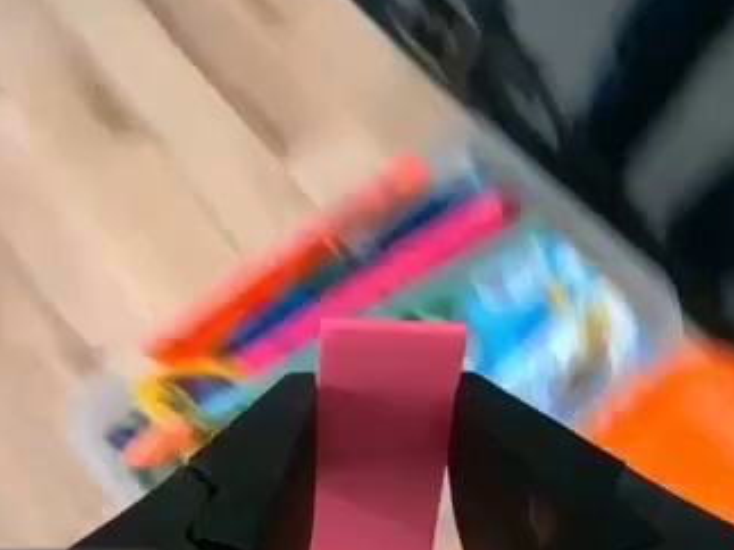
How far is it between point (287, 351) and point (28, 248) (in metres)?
0.136

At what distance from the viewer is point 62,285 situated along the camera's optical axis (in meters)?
0.331

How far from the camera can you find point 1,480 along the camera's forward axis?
0.291 metres

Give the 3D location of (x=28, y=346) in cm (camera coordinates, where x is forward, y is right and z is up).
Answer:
(31.7, -15.0, -3.2)

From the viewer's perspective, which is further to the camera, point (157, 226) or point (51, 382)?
point (157, 226)

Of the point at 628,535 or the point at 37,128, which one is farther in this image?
the point at 37,128

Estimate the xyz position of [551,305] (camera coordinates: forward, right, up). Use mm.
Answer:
(340, 83, -14)

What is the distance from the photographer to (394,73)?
40.4 centimetres

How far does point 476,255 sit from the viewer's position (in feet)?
1.136

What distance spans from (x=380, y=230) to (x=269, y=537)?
0.292 m

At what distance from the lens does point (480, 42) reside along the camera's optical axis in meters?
0.353

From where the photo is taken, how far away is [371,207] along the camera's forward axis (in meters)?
0.359

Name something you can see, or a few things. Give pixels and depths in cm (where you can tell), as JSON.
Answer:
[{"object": "small pink eraser", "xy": [385, 446], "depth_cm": 10.3}, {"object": "clear box", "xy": [376, 298]}]

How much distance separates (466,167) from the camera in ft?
1.239

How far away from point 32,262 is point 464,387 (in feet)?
0.957

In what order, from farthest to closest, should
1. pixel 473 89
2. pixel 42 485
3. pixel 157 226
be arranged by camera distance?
pixel 473 89
pixel 157 226
pixel 42 485

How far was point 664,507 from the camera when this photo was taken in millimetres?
67

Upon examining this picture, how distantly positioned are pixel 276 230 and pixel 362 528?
0.257m
